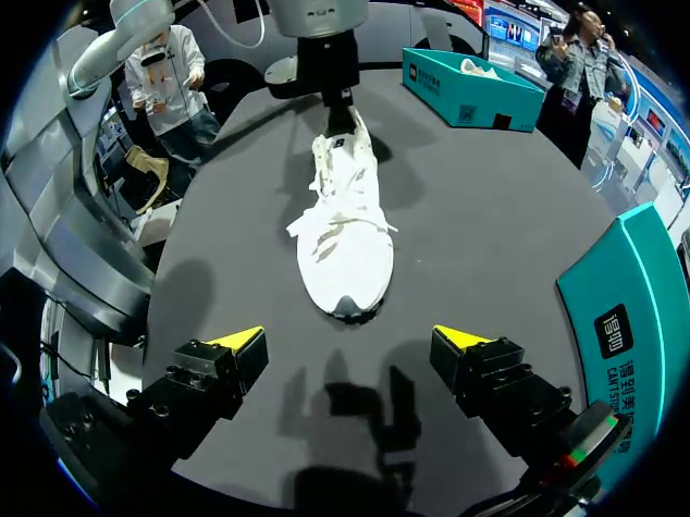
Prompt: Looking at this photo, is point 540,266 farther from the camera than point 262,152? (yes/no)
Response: No

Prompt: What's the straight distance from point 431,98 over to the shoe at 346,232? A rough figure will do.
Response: 50cm

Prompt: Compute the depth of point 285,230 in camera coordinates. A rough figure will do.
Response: 32cm

